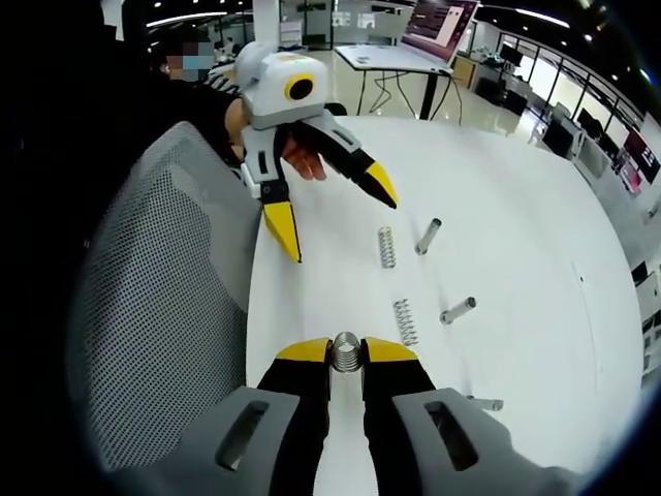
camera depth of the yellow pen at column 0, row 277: yellow pen not found
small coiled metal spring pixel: column 346, row 354
